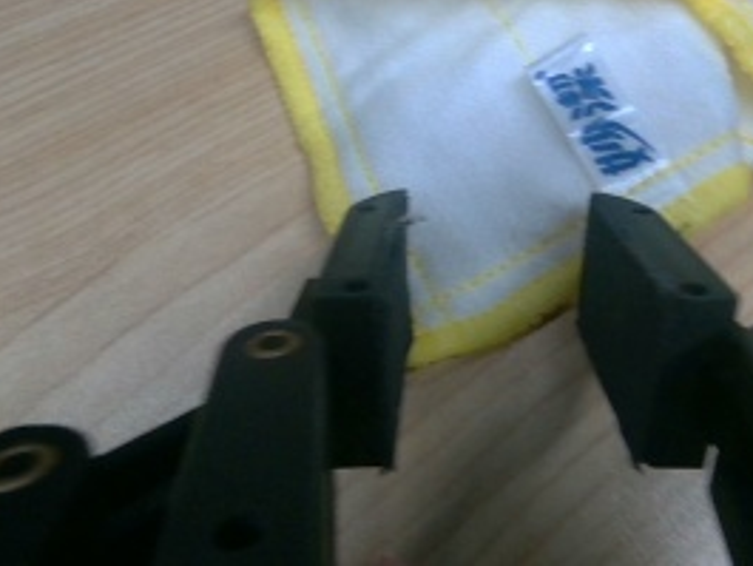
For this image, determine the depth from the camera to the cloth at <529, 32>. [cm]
12.0

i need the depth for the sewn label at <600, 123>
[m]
0.106

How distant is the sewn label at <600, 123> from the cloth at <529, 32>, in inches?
1.0

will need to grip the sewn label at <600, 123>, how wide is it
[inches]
0.5

